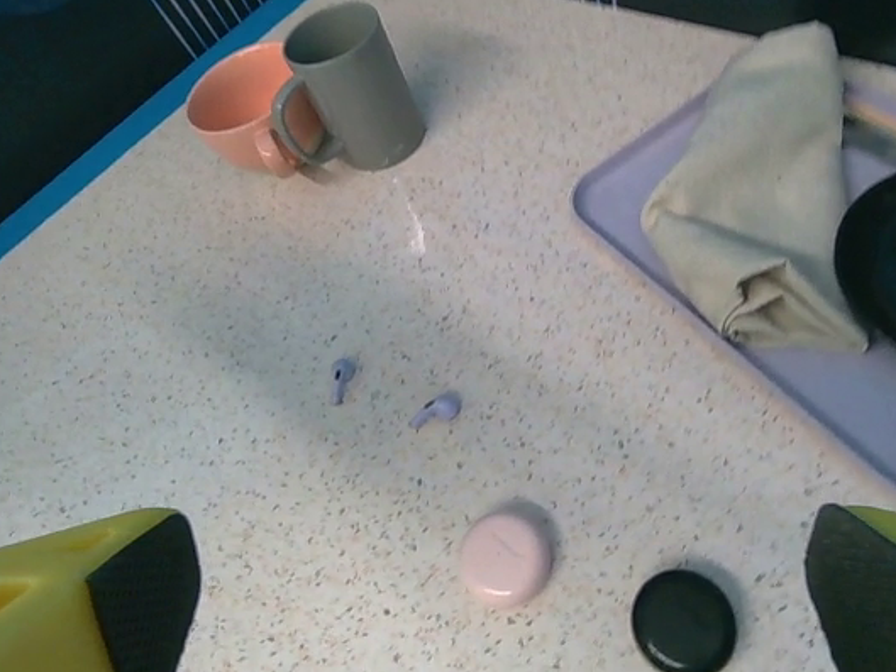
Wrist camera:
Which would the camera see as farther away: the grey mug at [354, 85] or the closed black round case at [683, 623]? The grey mug.
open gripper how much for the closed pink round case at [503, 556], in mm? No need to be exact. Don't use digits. Forty-eight millimetres.
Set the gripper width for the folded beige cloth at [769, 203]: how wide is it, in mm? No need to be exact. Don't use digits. One hundred thirty-one millimetres.
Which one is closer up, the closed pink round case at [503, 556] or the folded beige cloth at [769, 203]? The closed pink round case.
